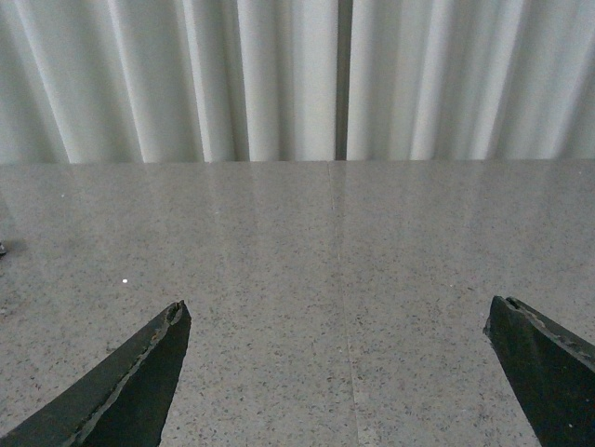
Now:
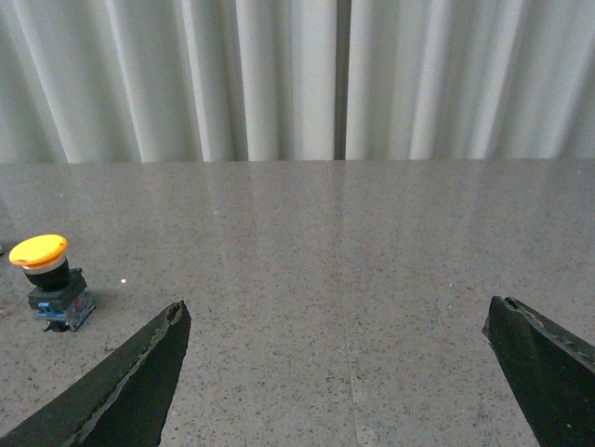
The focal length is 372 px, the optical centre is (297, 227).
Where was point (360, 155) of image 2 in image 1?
[361, 156]
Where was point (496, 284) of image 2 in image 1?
[497, 284]
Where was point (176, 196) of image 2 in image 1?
[177, 197]
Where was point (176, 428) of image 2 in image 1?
[177, 428]
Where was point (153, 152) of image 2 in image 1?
[155, 152]
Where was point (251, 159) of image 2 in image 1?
[252, 160]
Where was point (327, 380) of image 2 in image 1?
[328, 380]
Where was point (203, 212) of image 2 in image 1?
[204, 212]
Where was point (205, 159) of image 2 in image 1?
[207, 160]
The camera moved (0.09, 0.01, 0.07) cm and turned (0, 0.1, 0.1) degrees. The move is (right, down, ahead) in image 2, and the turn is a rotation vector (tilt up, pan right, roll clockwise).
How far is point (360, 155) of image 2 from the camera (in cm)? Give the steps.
Match in image 1: (361, 156)
Lens distortion: small
Corrected for the turn = (361, 156) rotated by (0, -0.1, -0.1) degrees = (360, 156)
Shift in y = 156 − 155 = 1 px, too small to triangulate
Estimated depth ≈ 68.0 cm
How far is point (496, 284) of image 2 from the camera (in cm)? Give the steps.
Match in image 1: (497, 284)
Lens distortion: small
Corrected for the turn = (497, 284) rotated by (0, -0.1, -0.1) degrees = (496, 284)
Shift in x = 496 − 496 = 0 px, too small to triangulate
Estimated depth ≈ 36.3 cm
